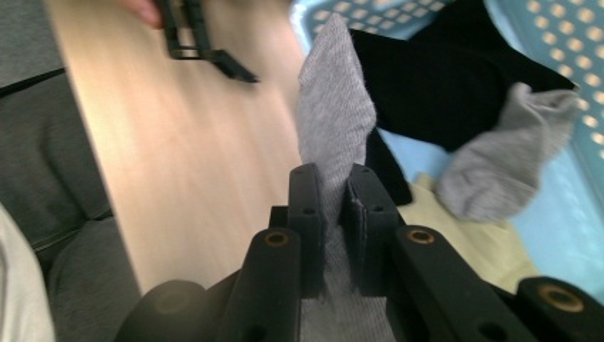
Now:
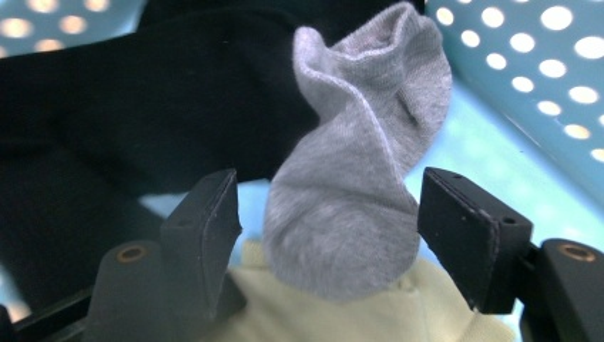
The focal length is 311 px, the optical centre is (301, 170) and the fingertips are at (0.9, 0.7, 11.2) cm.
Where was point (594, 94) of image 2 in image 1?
out of view
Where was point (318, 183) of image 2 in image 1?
[493, 157]
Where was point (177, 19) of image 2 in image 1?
[439, 44]
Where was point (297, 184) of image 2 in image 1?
[480, 153]
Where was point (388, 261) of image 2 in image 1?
[504, 209]
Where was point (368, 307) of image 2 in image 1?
[479, 227]
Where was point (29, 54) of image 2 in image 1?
[361, 31]
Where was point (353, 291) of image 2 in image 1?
[478, 216]
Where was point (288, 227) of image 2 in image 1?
[457, 173]
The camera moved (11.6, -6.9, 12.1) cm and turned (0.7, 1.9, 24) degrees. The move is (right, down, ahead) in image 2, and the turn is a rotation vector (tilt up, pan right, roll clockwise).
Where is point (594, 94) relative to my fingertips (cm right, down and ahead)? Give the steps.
In image 1: out of view, so can't triangulate
Estimated depth ≈ 12.3 cm
Right of the camera = (x - centre x) · depth / focal length = (594 - 301) · 12.3 / 311 = 11.6 cm
Down from the camera = (y - centre y) · depth / focal length = (94 - 170) · 12.3 / 311 = -3.0 cm
From the fingertips = (right, down, depth) - fingertips = (11.6, -3.0, 12.3) - (0.9, 0.7, 11.2) = (10.7, -3.7, 1.1) cm
Between the fingers? no
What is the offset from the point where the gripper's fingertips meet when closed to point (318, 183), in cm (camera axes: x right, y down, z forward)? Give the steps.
In image 1: (493, 157)
Lens distortion: small
Corrected for the turn = (493, 157) rotated by (-0.7, -1.9, -24) degrees = (458, 88)
Disparity in x = 458 - 318 = 140 px
Pixels from centre = 458 - 301 = 157 px
Depth = (focal length · move right - pixels from centre · move ahead) / disparity = (311 · 11.6 - 157 · 12.1) / 140 = (3607.6 - 1899.7) / 140 = 1707.9 / 140 = 12.2 cm
Right of the camera = (x - centre x) · depth / focal length = (318 - 301) · 12.2 / 311 = 0.7 cm
Down from the camera = (y - centre y) · depth / focal length = (183 - 170) · 12.2 / 311 = 0.5 cm
From the fingertips = (right, down, depth) - fingertips = (0.7, 0.5, 12.2) - (0.9, 0.7, 11.2) = (-0.2, -0.2, 1.0) cm
Between the fingers? maybe
